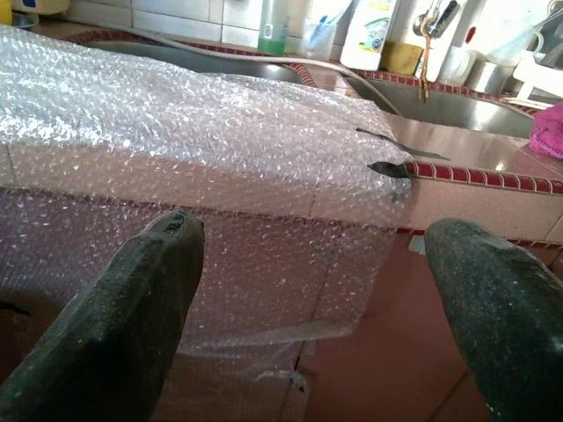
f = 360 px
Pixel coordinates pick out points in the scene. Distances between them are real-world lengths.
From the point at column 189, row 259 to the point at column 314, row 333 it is 43 centimetres.
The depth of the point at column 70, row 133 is 29 centimetres.
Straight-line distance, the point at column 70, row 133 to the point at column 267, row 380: 50 centimetres.
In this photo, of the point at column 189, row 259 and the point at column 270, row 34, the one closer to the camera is the point at column 189, row 259.
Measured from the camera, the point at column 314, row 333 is 48 centimetres away.
